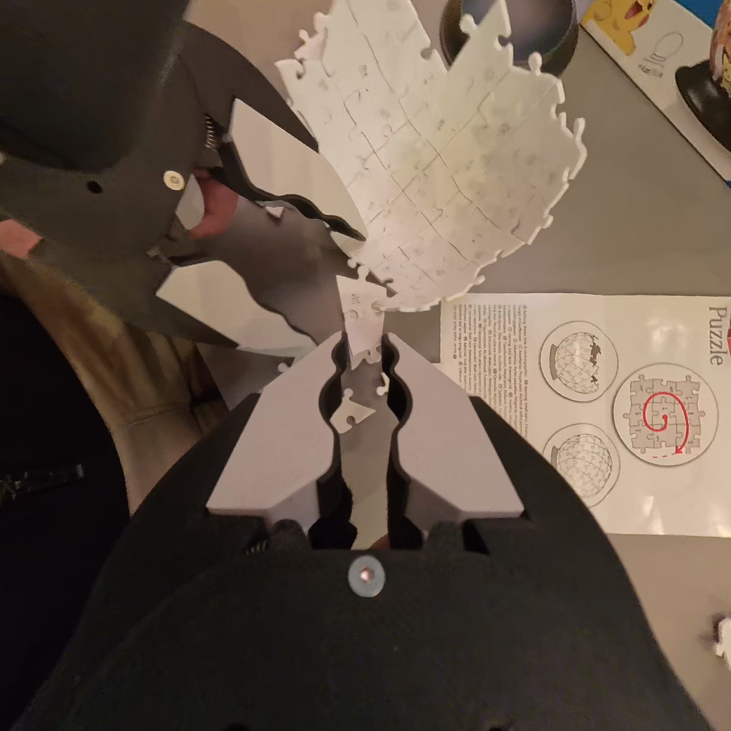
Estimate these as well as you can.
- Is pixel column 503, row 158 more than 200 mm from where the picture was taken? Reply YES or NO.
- NO
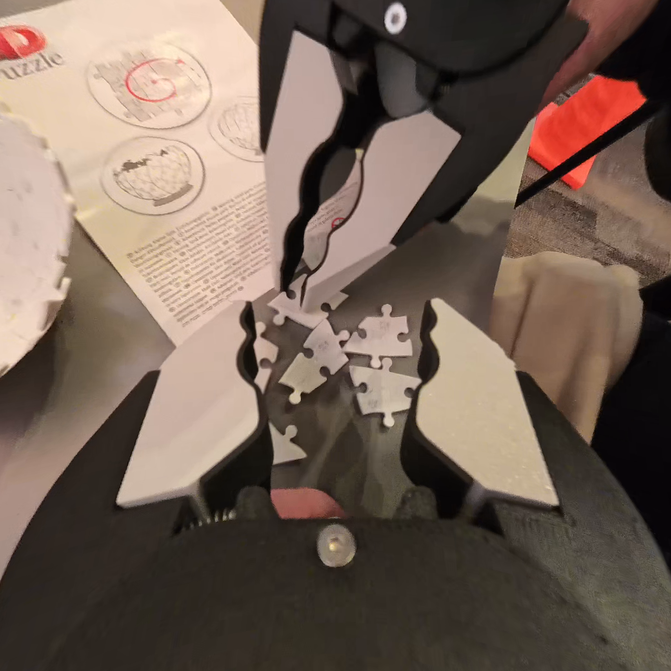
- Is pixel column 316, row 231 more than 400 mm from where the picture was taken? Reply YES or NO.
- NO
